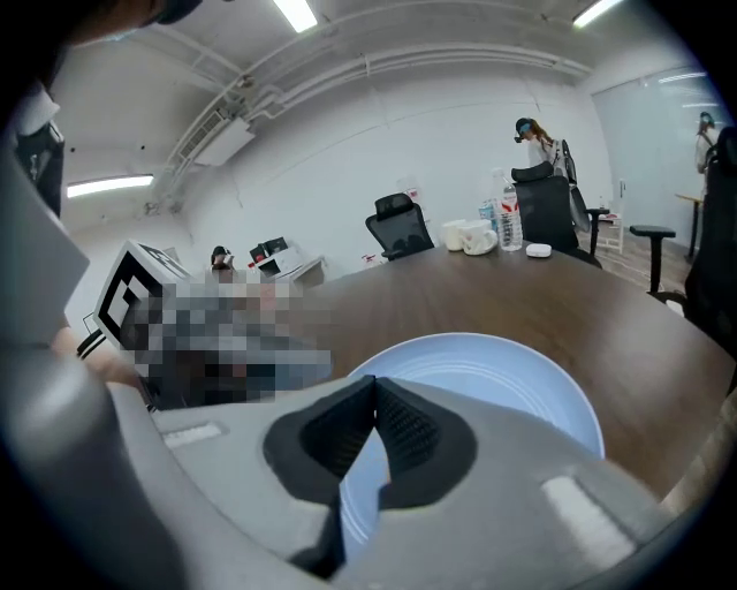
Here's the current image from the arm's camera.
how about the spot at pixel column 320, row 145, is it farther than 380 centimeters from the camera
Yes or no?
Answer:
no
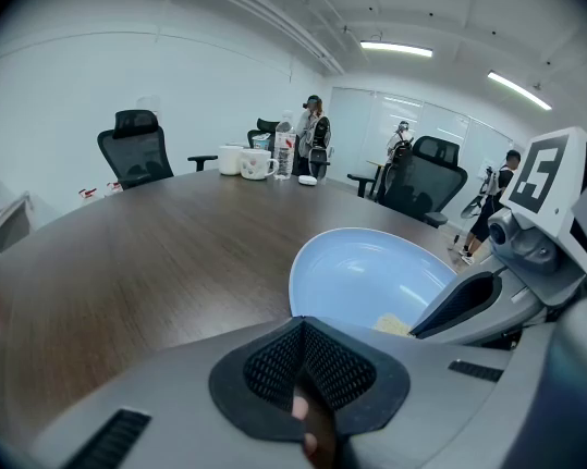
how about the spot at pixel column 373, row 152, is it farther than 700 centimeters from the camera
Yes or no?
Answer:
no
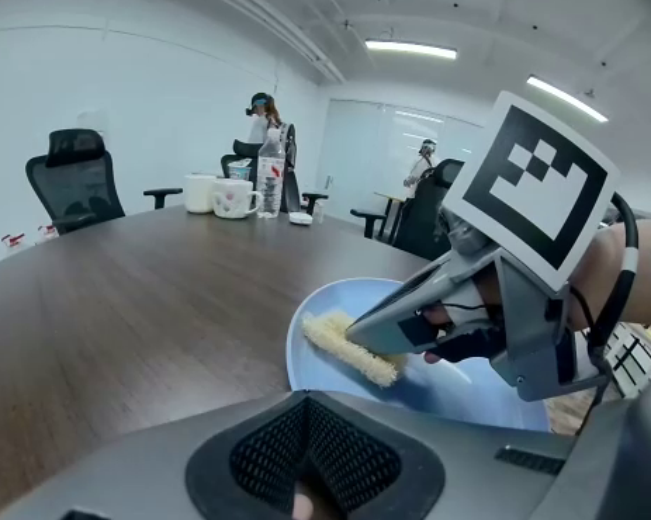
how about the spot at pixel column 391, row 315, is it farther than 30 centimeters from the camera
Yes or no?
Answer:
no
